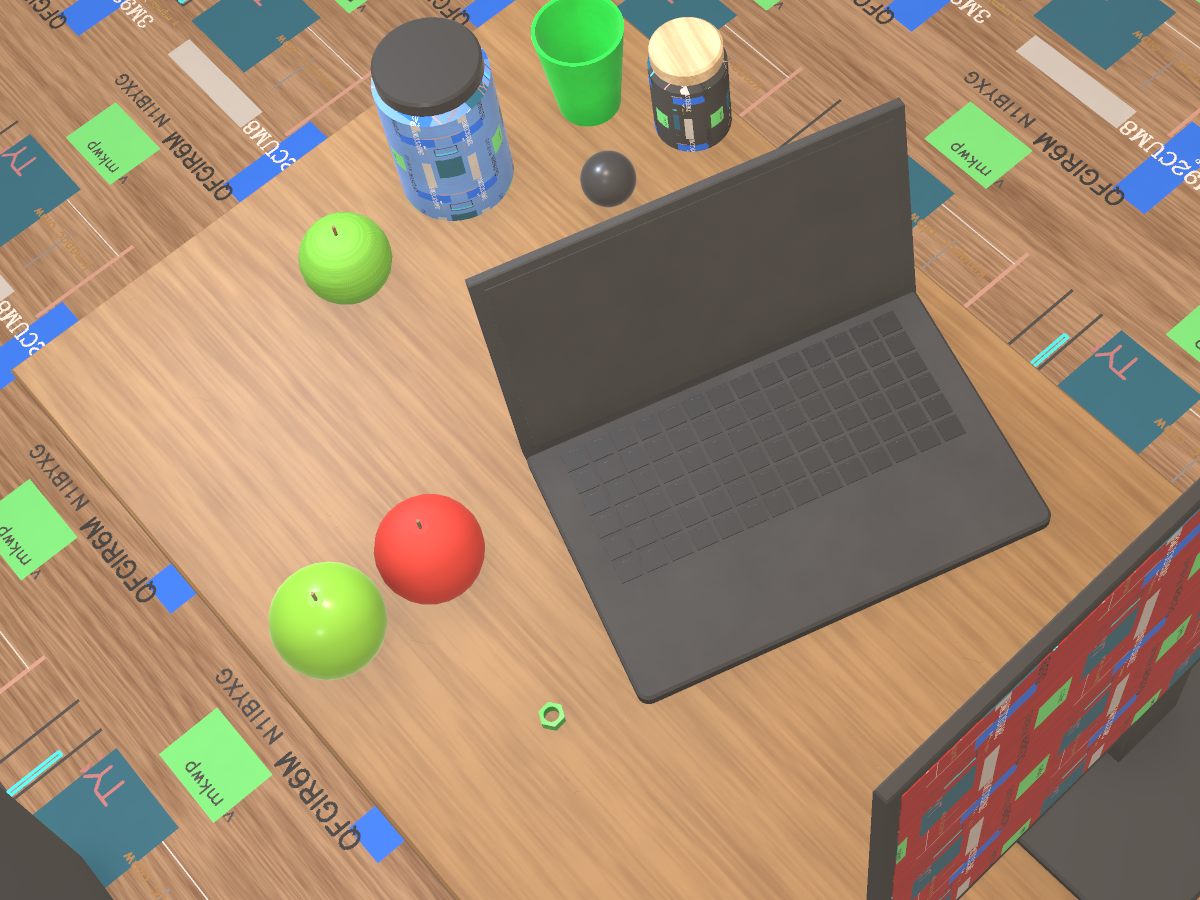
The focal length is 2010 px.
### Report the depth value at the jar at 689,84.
5 ft.

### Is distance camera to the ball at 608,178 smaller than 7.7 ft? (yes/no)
Yes.

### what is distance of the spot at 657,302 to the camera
4 ft.

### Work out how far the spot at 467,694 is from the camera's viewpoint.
4 ft.

